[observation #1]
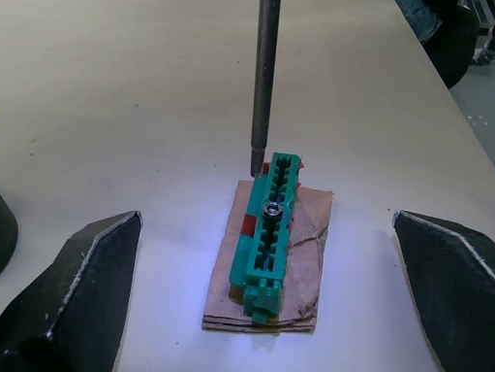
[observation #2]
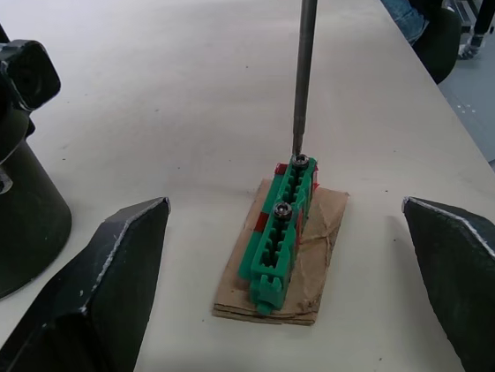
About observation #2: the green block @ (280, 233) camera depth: 9.8 cm
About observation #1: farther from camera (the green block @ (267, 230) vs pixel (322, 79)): pixel (322, 79)
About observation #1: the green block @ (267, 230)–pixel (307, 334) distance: 2.7 cm
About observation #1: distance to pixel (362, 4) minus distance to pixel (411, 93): 7.4 cm
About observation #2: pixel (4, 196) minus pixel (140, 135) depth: -6.1 cm
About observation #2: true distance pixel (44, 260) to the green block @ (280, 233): 7.2 cm
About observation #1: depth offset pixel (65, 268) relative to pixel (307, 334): -2.2 cm
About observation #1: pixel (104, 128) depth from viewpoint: 14.9 cm
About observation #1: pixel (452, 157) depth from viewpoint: 13.1 cm
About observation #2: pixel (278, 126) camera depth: 14.7 cm
